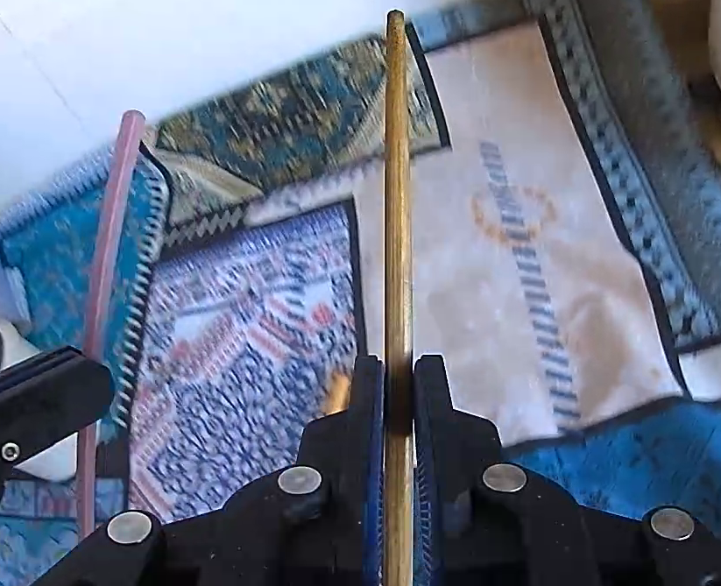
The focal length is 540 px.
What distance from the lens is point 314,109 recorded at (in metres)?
0.40

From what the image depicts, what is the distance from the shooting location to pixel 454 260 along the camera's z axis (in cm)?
32.4

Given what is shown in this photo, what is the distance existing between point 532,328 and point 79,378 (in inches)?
9.02

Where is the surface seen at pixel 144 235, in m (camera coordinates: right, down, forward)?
(-0.188, -0.047, 0.441)

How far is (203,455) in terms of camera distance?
12.37 inches

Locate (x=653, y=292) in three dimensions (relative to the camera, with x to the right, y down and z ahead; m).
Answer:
(0.159, 0.002, 0.265)

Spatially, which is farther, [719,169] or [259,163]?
[259,163]

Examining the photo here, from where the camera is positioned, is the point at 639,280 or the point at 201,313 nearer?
the point at 639,280

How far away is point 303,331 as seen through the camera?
336 mm

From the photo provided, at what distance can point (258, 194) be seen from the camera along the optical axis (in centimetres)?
41.7

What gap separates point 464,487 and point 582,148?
1.039ft

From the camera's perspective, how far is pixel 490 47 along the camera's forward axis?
0.36 metres

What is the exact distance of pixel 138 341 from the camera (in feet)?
1.25

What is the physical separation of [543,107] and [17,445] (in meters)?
0.37

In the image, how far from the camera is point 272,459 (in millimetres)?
297

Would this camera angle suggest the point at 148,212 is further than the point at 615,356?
Yes

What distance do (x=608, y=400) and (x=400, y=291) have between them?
0.17 m
